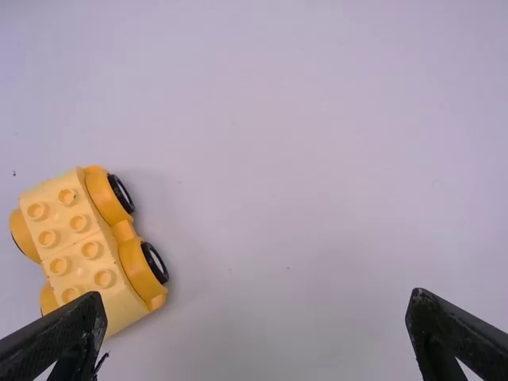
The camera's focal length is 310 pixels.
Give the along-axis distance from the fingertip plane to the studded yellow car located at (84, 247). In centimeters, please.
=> 5.8 centimeters.
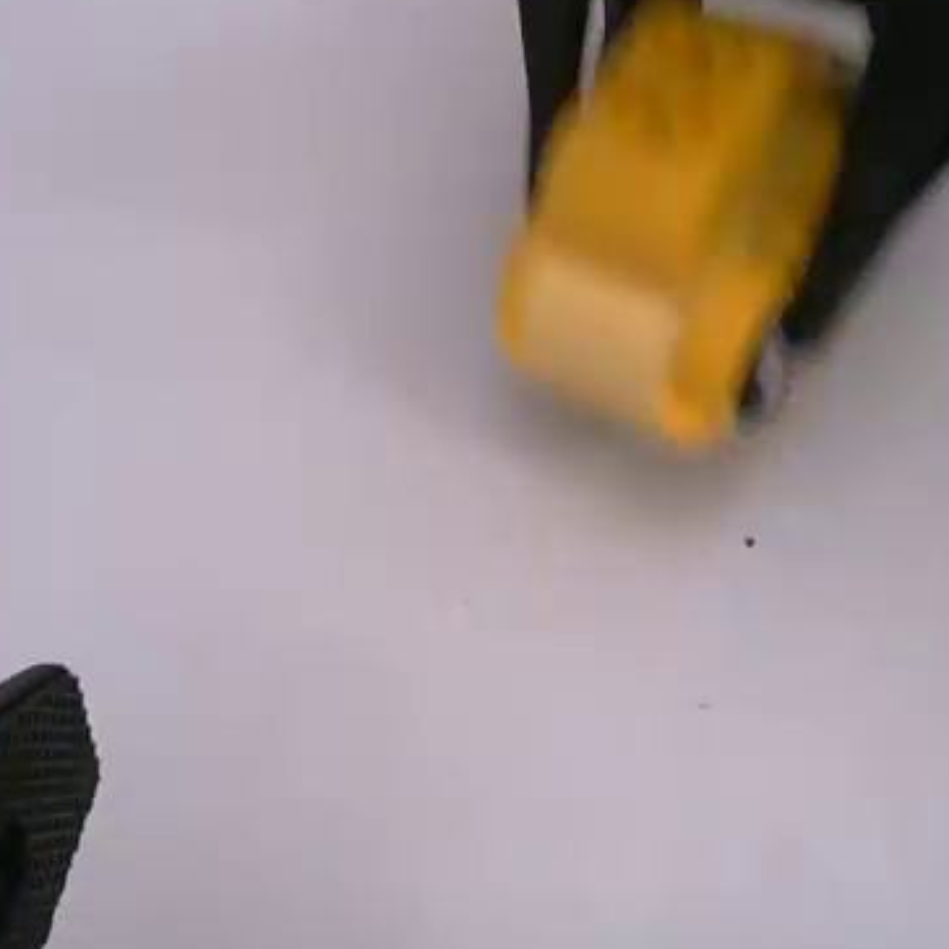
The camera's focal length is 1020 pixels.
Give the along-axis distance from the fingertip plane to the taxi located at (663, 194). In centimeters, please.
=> 10.8 centimeters.
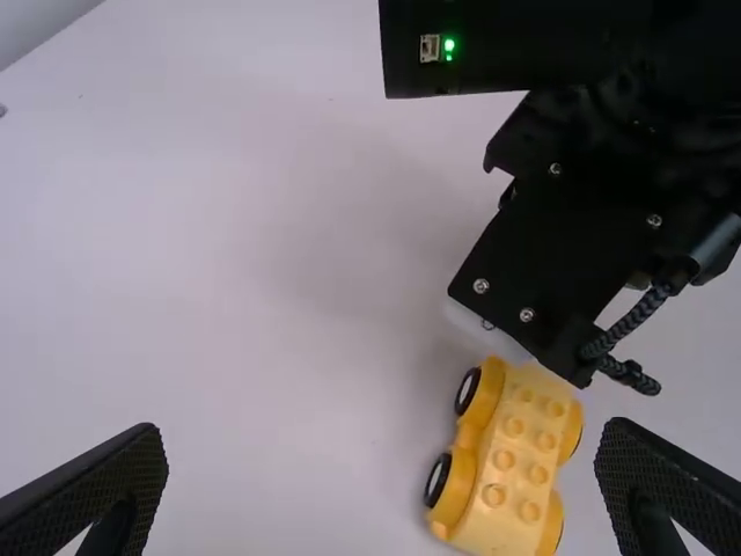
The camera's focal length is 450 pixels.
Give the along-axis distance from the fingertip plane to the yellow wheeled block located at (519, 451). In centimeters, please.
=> 8.2 centimeters.
